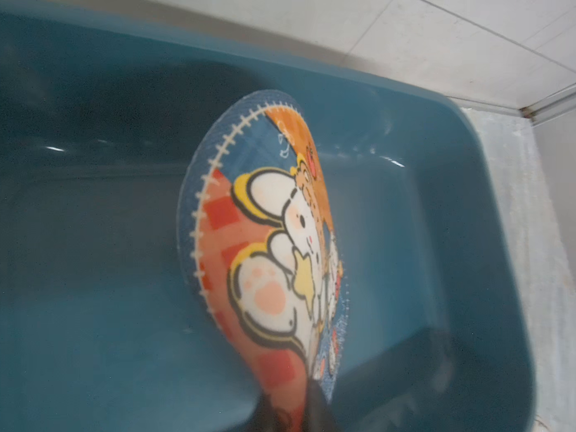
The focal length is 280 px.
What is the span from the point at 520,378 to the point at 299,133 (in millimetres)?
241

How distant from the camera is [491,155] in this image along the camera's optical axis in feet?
1.231

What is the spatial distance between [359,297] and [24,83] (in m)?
0.221

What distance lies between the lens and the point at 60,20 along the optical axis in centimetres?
10.4

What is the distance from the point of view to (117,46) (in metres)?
0.118

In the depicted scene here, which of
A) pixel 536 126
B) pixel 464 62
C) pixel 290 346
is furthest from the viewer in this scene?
pixel 536 126

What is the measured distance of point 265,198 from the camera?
9.1 cm

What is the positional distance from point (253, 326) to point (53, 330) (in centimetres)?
12.0

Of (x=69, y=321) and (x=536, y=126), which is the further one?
(x=536, y=126)

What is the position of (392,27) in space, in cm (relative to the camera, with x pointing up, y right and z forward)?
(15.2, 9.1, 24.2)

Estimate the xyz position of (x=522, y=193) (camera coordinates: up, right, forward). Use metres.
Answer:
(0.032, 0.349, 0.401)

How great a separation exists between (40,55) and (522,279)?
493mm

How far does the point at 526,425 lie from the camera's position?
186mm

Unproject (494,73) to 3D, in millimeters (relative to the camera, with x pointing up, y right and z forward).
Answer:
(168, 261, 347)

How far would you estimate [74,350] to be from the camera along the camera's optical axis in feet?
0.453

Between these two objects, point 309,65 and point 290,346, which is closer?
point 290,346

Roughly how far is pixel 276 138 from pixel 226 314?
0.194 feet

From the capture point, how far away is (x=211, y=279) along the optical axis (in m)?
0.081

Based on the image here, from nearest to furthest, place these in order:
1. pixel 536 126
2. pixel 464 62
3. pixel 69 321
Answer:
pixel 69 321, pixel 464 62, pixel 536 126

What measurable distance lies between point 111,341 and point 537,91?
602 millimetres

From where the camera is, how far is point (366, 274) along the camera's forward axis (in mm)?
223

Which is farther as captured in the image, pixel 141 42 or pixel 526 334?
pixel 526 334

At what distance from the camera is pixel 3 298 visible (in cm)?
13.2
